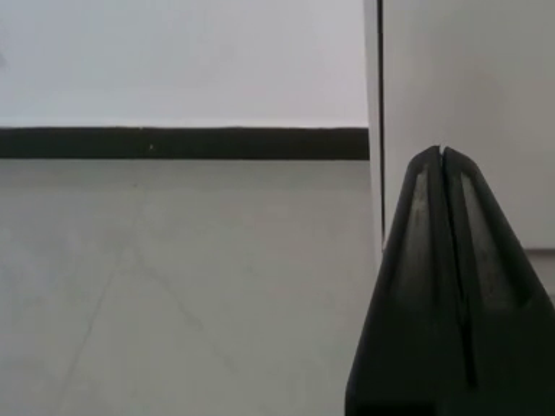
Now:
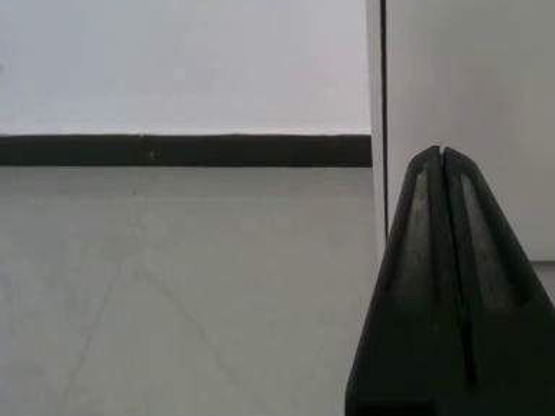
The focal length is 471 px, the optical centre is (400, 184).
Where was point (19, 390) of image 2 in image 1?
[20, 378]
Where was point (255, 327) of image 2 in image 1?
[253, 316]
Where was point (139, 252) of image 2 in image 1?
[138, 243]
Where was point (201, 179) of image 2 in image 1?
[200, 172]
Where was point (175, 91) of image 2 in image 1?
[175, 84]
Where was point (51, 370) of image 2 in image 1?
[52, 359]
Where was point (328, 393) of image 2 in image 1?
[326, 380]
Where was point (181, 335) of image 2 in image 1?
[180, 325]
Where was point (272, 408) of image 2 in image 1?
[271, 394]
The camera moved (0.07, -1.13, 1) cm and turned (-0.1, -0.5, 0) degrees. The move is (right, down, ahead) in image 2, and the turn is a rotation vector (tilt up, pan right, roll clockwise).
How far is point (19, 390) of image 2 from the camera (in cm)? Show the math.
In image 1: (20, 378)
Lens distortion: small
With the camera's turn undone = (20, 378) rotated by (0.1, 0.5, 0) degrees = (27, 376)
Shift in y = 376 − 390 = -14 px
Pixels from centre = 376 − 184 = 192 px
Depth = (focal length × move down − pixels from centre × move ahead) ÷ shift = (471 × (-1.13) − 192 × 1) ÷ (-14) = (-532.23 − 192) ÷ (-14) = -724.23 ÷ (-14) = 51.7 cm
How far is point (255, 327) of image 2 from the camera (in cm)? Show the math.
In image 1: (253, 316)
Lens distortion: small
With the camera's turn undone = (253, 316) rotated by (0.1, 0.5, 0) degrees = (258, 315)
Shift in y = 315 − 327 = -12 px
Pixels from centre = 315 − 184 = 131 px
Depth = (focal length × move down − pixels from centre × move ahead) ÷ shift = (471 × (-1.13) − 131 × 1) ÷ (-12) = (-532.23 − 131) ÷ (-12) = -663.23 ÷ (-12) = 55.3 cm
